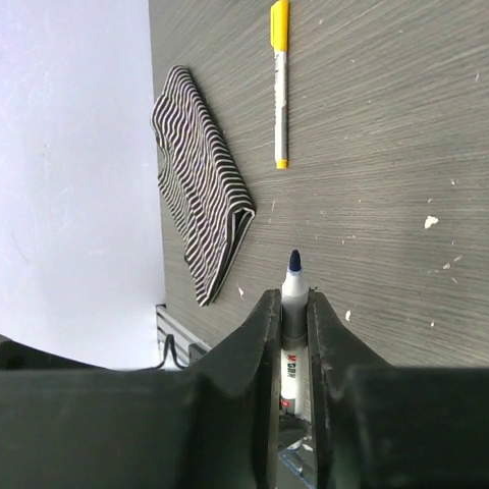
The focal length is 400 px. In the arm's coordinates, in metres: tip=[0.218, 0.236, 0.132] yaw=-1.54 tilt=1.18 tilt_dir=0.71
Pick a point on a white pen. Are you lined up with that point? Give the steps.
White pen: at (279, 78)
Going straight down, the gripper lands at: (480, 272)
Error right in the picture ≈ -0.182 m
Error up in the picture ≈ 0.151 m
Picture right, in the arm's axes = (cos(yaw), sin(yaw)) = (cos(-1.54), sin(-1.54)) = (0.031, -1.000)
Picture up, in the arm's axes = (-sin(yaw), cos(yaw)) = (1.000, 0.031)
Move = error right · picture right + error up · picture up = -0.182 · (0.031, -1.000) + 0.151 · (1.000, 0.031) = (0.145, 0.187) m
Target = tip + move = (0.218, 0.236) + (0.145, 0.187) = (0.363, 0.423) m
Distance to move = √(0.145² + 0.187²) = 0.237 m
Lined up (within 0.02 m)? 0.237 ≥ 0.02, so no
